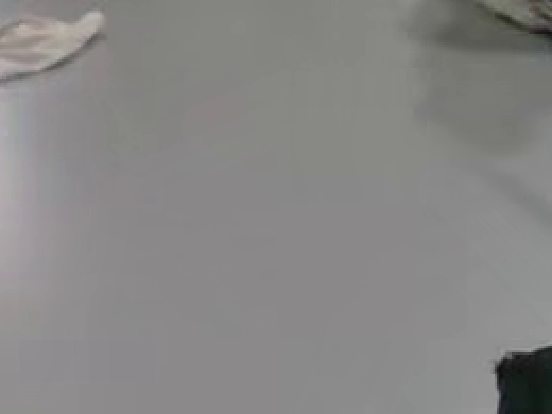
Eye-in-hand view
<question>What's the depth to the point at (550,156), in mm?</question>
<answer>~445mm</answer>
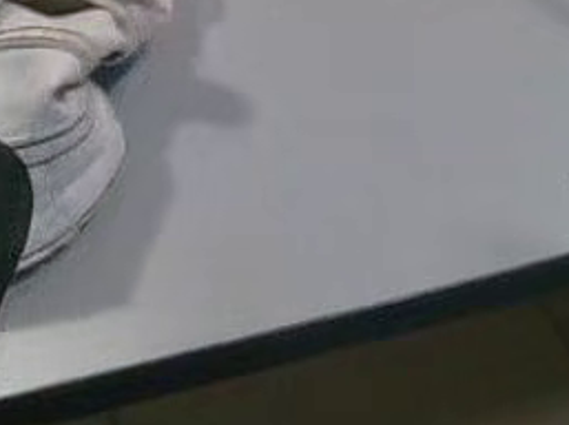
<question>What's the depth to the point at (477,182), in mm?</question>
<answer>~292mm</answer>
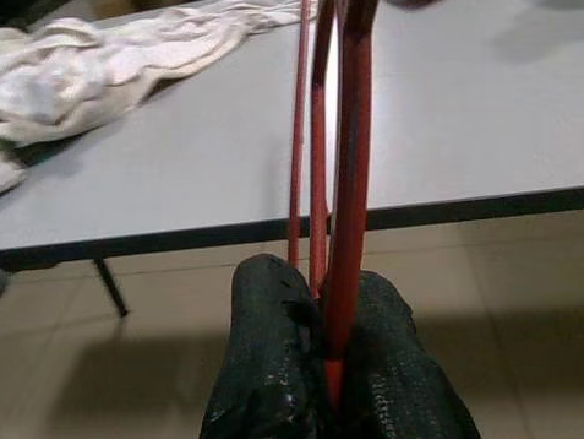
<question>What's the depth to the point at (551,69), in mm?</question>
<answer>~377mm</answer>
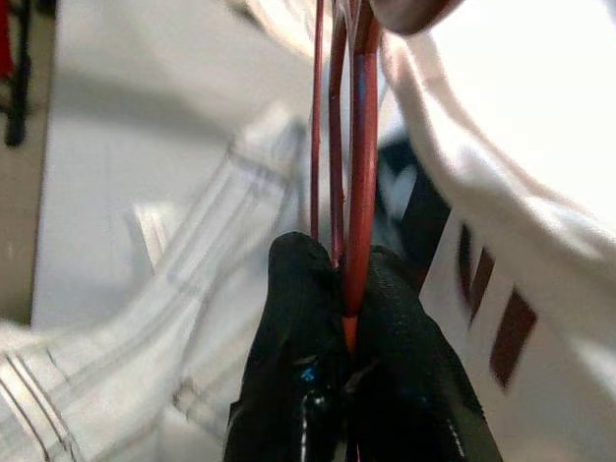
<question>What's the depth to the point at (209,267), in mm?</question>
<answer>~284mm</answer>
